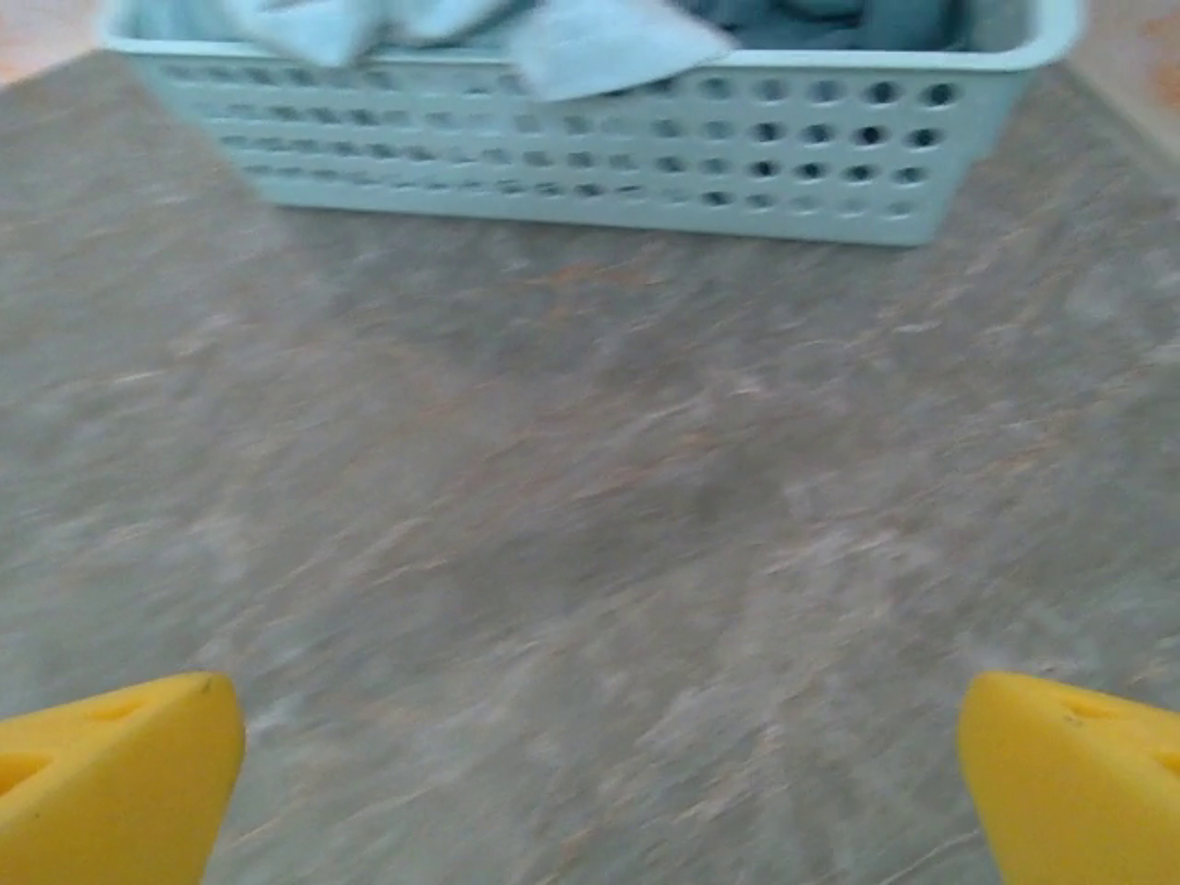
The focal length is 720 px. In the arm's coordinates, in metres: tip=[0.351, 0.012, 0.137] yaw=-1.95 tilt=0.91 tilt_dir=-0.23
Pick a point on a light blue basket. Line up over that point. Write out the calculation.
Light blue basket: at (592, 159)
Going straight down, the gripper lands at: (677, 742)
Offset right in the image ≈ -0.016 m
Offset up in the image ≈ 0.179 m
Image right, in the arm's axes = (cos(yaw), sin(yaw)) = (cos(-1.95), sin(-1.95)) = (-0.370, -0.929)
Image up, in the arm's axes = (-sin(yaw), cos(yaw)) = (0.929, -0.370)
Move = offset right × image right + offset up × image up = -0.016 × (-0.370, -0.929) + 0.179 × (0.929, -0.370) = (0.172, -0.051) m
Target = tip + move = (0.351, 0.012) + (0.172, -0.051) = (0.523, -0.039) m
Distance to move = √(0.172² + (-0.051)²) = 0.179 m
Lined up to begin with (within 0.02 m)? 0.179 ≥ 0.02, so no
